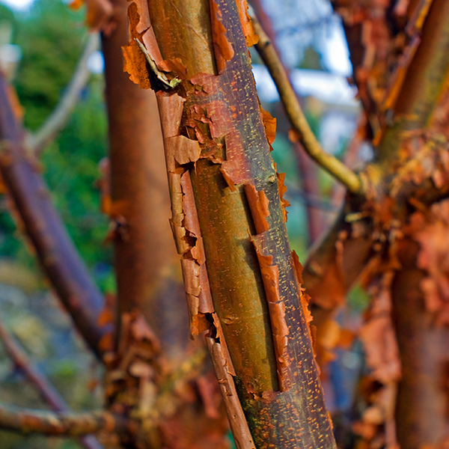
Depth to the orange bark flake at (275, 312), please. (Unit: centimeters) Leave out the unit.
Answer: 59
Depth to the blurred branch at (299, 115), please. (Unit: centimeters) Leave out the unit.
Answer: 73
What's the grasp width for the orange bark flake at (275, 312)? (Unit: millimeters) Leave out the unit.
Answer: 13
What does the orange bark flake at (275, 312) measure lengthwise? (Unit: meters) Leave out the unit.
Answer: 0.13
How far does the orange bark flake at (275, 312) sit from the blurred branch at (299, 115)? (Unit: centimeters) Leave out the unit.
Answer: 24
